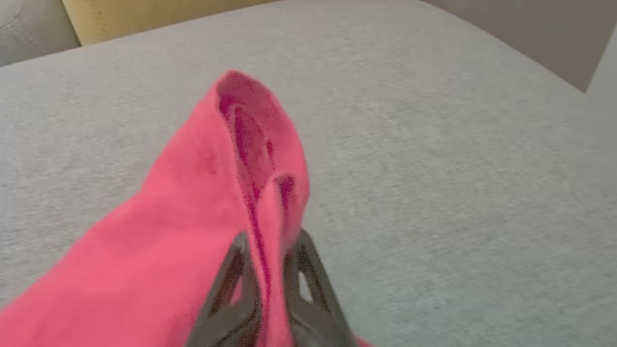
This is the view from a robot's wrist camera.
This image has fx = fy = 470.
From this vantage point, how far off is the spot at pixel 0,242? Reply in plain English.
Maybe 19.4cm.
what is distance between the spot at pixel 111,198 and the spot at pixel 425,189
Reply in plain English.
14.6cm
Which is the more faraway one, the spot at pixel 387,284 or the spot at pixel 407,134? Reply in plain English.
The spot at pixel 407,134 is the more distant one.
